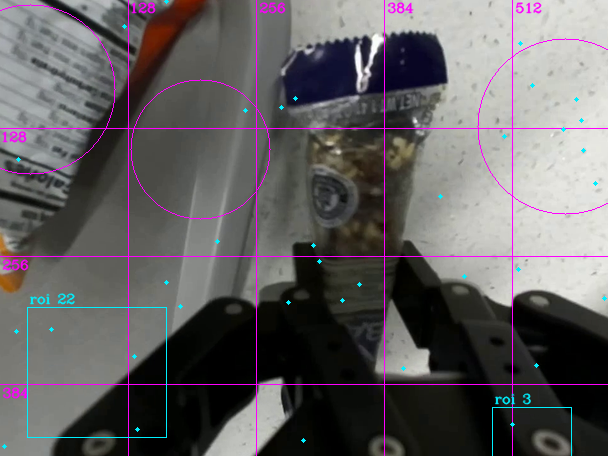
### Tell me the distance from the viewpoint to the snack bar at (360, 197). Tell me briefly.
13.6 cm.

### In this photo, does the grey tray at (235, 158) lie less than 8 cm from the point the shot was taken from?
no

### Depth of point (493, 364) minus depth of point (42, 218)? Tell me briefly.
Around -3.4 cm, I think.

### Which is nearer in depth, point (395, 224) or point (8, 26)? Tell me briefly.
That would be point (8, 26).

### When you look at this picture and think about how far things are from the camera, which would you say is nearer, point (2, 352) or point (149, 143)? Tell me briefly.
Point (149, 143), by the look of it.

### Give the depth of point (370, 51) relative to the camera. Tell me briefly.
Approximately 11.6 cm.

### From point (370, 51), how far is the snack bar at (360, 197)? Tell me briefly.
Close to 4.0 cm.

